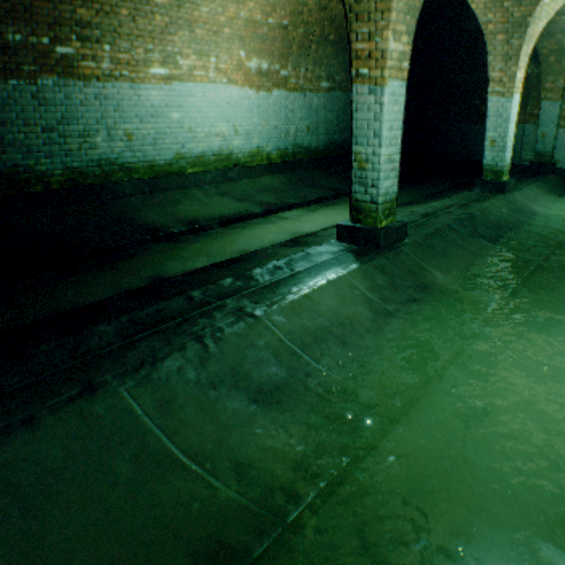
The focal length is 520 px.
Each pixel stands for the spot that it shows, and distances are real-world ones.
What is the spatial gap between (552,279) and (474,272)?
1.18 meters

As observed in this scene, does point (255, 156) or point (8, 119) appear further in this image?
point (255, 156)

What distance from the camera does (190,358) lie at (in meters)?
3.57

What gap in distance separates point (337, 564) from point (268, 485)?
1.75 feet

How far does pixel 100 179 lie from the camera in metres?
8.68

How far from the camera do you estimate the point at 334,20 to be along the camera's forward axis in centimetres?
1163

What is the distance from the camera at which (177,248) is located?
7676 mm

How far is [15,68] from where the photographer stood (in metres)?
7.32

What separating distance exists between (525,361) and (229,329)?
2.53 metres

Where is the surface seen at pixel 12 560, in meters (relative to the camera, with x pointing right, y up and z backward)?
(-1.10, -1.15, -2.41)

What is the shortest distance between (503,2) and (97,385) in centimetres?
889

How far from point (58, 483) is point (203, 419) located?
31.9 inches

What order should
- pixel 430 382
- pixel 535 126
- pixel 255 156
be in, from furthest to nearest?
pixel 535 126 > pixel 255 156 > pixel 430 382

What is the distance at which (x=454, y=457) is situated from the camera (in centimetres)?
317

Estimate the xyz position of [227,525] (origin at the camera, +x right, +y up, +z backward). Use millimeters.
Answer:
(-241, -1156, -2616)

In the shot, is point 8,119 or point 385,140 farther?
point 8,119

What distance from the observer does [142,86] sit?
8809 millimetres

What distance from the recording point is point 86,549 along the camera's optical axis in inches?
97.8

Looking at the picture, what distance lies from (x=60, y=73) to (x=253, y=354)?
610 centimetres

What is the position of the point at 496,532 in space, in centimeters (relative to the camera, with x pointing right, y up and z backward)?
(111, -128, -262)

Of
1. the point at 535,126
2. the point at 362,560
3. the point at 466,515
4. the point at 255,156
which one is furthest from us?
the point at 535,126

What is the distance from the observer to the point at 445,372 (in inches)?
163

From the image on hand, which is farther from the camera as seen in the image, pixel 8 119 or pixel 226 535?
pixel 8 119
